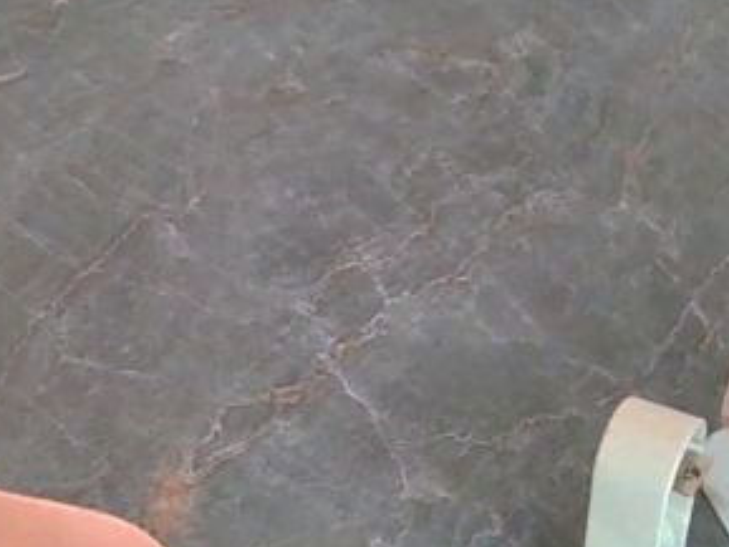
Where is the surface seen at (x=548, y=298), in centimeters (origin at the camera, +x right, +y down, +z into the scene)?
(5.6, 0.8, 31.8)

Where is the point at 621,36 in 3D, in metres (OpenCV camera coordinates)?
(0.107, -0.099, 0.436)

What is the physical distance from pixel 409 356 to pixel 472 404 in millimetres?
22

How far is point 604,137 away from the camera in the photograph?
385mm

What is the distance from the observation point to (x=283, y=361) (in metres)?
0.26

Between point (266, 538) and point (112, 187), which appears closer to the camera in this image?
point (266, 538)

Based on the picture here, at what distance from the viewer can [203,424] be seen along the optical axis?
0.793 feet

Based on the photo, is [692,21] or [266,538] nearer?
[266,538]

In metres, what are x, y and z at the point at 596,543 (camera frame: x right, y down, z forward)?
(0.049, 0.057, 0.216)

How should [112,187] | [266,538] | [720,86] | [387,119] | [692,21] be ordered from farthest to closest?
[692,21] → [720,86] → [387,119] → [112,187] → [266,538]

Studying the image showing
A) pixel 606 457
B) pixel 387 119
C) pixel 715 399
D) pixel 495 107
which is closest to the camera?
pixel 606 457

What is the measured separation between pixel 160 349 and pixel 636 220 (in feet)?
0.61

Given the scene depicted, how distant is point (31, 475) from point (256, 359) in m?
0.07

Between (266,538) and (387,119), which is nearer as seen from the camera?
(266,538)

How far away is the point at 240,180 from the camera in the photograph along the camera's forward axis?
29.8cm

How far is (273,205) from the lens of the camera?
0.30 meters

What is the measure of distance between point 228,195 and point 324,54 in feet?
0.28

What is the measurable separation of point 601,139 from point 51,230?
21.4 centimetres

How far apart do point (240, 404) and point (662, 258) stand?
0.17 m

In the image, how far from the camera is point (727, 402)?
0.28 meters

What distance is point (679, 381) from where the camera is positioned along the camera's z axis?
31.9 cm

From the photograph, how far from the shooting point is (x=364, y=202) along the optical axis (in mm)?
312

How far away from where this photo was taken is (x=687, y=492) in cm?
20.8
